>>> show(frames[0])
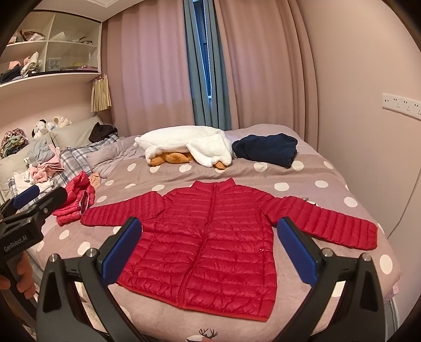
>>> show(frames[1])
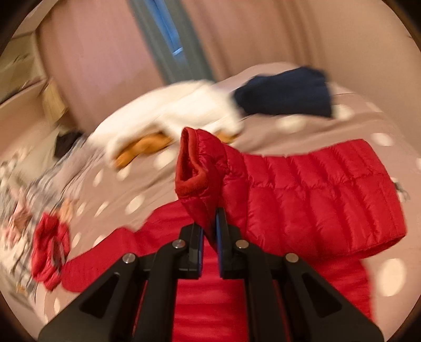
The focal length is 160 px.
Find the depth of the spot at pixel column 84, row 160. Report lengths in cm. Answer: 79.2 cm
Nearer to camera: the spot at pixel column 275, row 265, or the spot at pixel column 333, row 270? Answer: The spot at pixel column 275, row 265
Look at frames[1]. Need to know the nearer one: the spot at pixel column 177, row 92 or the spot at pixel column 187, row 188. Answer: The spot at pixel column 187, row 188
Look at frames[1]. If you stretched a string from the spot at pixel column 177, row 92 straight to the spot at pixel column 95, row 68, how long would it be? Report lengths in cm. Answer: 106.5 cm
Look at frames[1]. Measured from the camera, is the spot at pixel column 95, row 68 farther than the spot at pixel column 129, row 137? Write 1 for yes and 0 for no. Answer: 1
